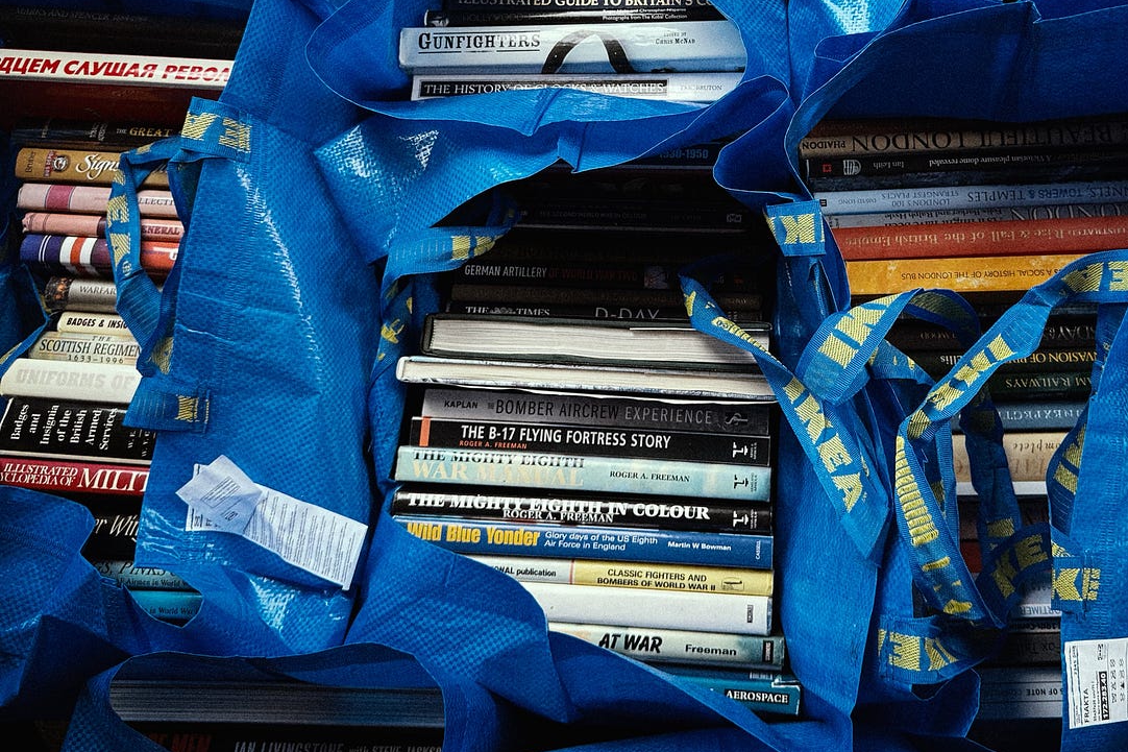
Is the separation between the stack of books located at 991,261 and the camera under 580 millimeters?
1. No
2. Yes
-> 1.
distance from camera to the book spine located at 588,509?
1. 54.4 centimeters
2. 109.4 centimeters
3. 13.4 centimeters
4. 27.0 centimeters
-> 2.
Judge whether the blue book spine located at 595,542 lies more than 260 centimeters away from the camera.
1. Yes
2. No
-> 2.
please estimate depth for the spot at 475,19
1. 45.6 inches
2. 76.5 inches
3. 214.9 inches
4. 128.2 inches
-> 1.
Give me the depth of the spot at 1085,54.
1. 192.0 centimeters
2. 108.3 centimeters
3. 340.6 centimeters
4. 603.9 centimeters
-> 2.
